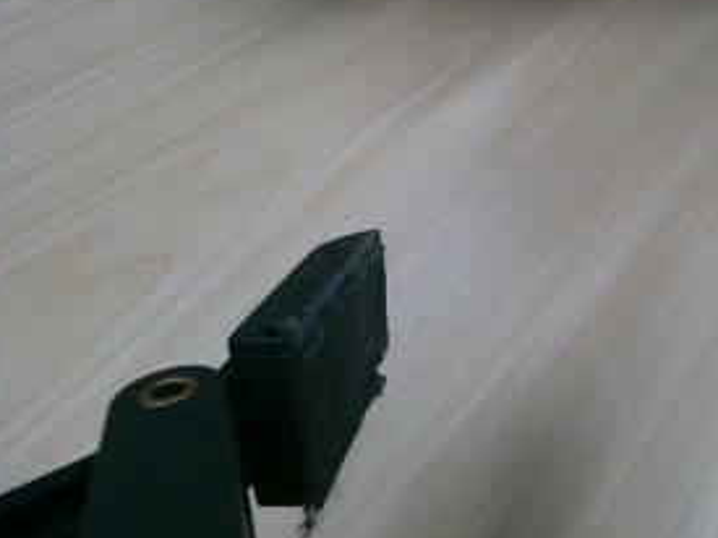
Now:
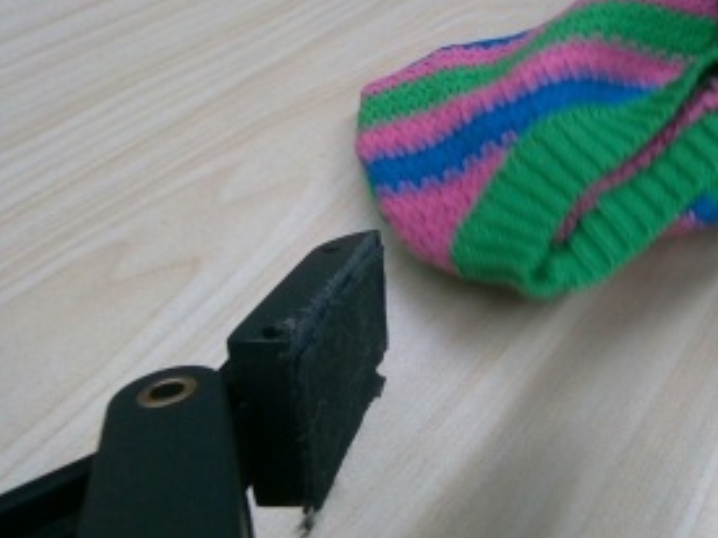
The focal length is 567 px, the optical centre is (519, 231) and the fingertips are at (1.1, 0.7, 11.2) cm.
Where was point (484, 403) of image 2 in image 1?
[481, 413]
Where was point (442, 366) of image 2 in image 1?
[436, 372]
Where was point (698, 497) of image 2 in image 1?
[714, 515]
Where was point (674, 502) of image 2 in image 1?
[689, 524]
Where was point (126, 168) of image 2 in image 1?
[94, 153]
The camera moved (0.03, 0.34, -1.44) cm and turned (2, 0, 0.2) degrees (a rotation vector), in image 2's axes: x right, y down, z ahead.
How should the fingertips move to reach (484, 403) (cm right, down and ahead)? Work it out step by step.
Match in image 1: (481, 413)
Lens distortion: small
With the camera's turn undone = (481, 413) rotated by (-2, 0, -0.2) degrees = (481, 435)
Parallax in y = 435 - 403 = 32 px
Pixels from centre = 435 - 231 = 204 px
Depth = (focal length * move down - pixels from centre * move ahead) / parallax = (567 * 0.34 - 204 * (-1.44)) / 32 = (192.78 - (-293.76)) / 32 = 486.54 / 32 = 15.2 cm
Right of the camera = (x - centre x) * depth / focal length = (484 - 519) * 15.2 / 567 = -0.9 cm
Down from the camera = (y - centre y) * depth / focal length = (403 - 231) * 15.2 / 567 = 4.6 cm
From the fingertips = (right, down, depth) - fingertips = (-0.9, 4.6, 15.2) - (1.1, 0.7, 11.2) = (-2.0, 3.9, 4.0) cm
Is that point where the fingertips would close? no
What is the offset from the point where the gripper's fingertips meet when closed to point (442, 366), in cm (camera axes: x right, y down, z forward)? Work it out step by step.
Match in image 1: (436, 372)
Lens distortion: small
With the camera's turn undone = (436, 372) rotated by (-2, 0, -0.2) degrees = (436, 394)
Parallax in y = 394 - 366 = 28 px
Pixels from centre = 394 - 231 = 163 px
Depth = (focal length * move down - pixels from centre * move ahead) / parallax = (567 * 0.34 - 163 * (-1.44)) / 28 = (192.78 - (-234.72)) / 28 = 427.5 / 28 = 15.3 cm
Right of the camera = (x - centre x) * depth / focal length = (442 - 519) * 15.3 / 567 = -2.1 cm
Down from the camera = (y - centre y) * depth / focal length = (366 - 231) * 15.3 / 567 = 3.6 cm
From the fingertips = (right, down, depth) - fingertips = (-2.1, 3.6, 15.3) - (1.1, 0.7, 11.2) = (-3.2, 2.9, 4.1) cm
Is that point where the fingertips would close? no
